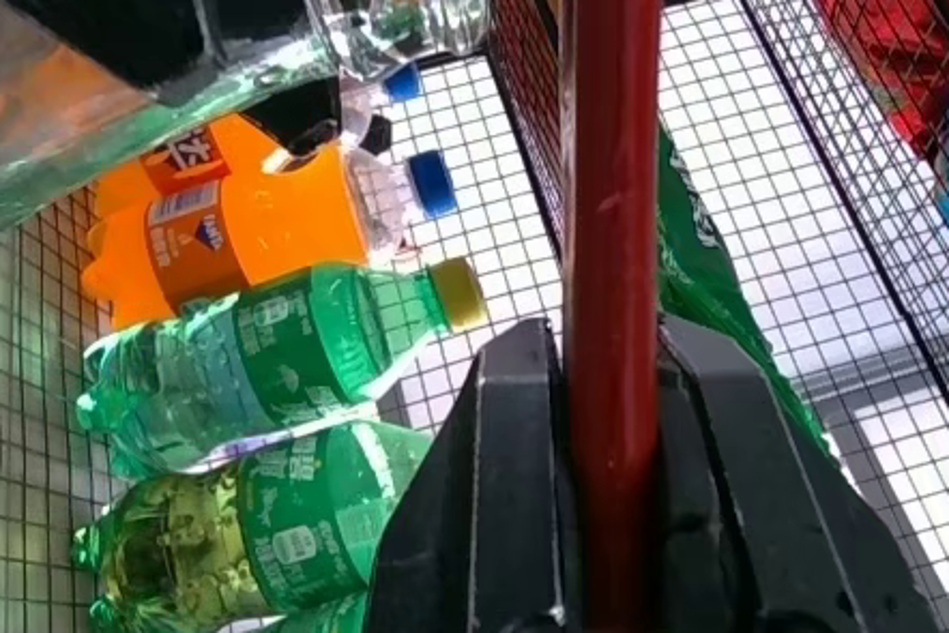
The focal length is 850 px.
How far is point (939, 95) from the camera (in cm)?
38.2
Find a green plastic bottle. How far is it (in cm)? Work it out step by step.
Pixel: (295, 350)
Endpoints: (83, 423), (480, 291)
Size in the image = sqrt((480 - 83)^2 + (423 - 291)^2) = 418 px
True size: about 16.1 cm
Depth = focal length * true size / size in the image = 850 * 16.1 / 418 = 32.7 cm
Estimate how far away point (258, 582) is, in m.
0.279
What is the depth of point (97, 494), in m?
0.317
